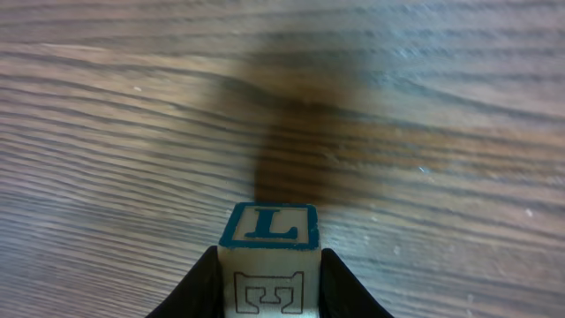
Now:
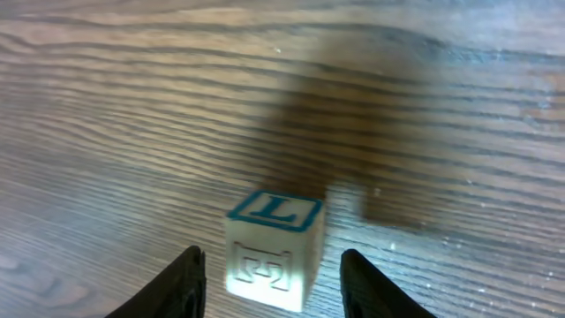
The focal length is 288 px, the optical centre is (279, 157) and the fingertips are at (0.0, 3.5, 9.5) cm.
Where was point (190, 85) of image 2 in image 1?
[58, 114]
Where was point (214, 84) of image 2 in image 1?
[82, 115]
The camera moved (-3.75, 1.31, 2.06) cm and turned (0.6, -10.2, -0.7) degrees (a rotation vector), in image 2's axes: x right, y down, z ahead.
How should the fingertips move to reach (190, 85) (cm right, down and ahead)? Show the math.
In image 1: (58, 114)
Lens distortion: small
Corrected for the turn = (58, 114) rotated by (-0.6, 10.2, 0.7) degrees = (131, 119)
Shift in x = 131 − 190 = -59 px
Pixels from centre = 131 − 279 = -148 px
Depth = (focal length × move right − pixels from centre × move ahead) / shift = (288 × (-3.75) − (-148) × 2.06) / (-59) = (-1080 − (-304.88)) / (-59) = -775.12 / (-59) = 13.1 cm
Right of the camera = (x − centre x) × depth / focal length = (190 − 279) × 13.1 / 288 = -4.0 cm
Down from the camera = (y − centre y) × depth / focal length = (85 − 157) × 13.1 / 288 = -3.3 cm
Offset = (right, down, depth) − fingertips = (-4.0, -3.3, 13.1) − (0.0, 3.5, 9.5) = (-4.0, -6.8, 3.6) cm
Would closing now pinch that exact spot? no
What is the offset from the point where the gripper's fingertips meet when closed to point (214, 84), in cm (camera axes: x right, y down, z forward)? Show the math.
In image 1: (82, 115)
Lens distortion: small
Corrected for the turn = (82, 115) rotated by (-0.6, 10.2, 0.7) degrees = (150, 120)
Shift in x = 150 − 214 = -64 px
Pixels from centre = 150 − 279 = -129 px
Depth = (focal length × move right − pixels from centre × move ahead) / shift = (288 × (-3.75) − (-129) × 2.06) / (-64) = (-1080 − (-265.74)) / (-64) = -814.26 / (-64) = 12.7 cm
Right of the camera = (x − centre x) × depth / focal length = (214 − 279) × 12.7 / 288 = -2.9 cm
Down from the camera = (y − centre y) × depth / focal length = (84 − 157) × 12.7 / 288 = -3.2 cm
Offset = (right, down, depth) − fingertips = (-2.9, -3.2, 12.7) − (0.0, 3.5, 9.5) = (-2.9, -6.7, 3.2) cm
Would closing now pinch that exact spot? no
